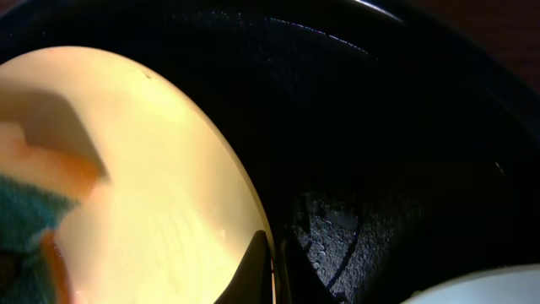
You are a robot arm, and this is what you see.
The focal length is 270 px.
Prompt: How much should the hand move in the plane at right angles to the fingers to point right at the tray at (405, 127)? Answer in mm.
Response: Just 58 millimetres to the right and 33 millimetres up.

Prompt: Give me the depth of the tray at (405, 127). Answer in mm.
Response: I'd estimate 115 millimetres.

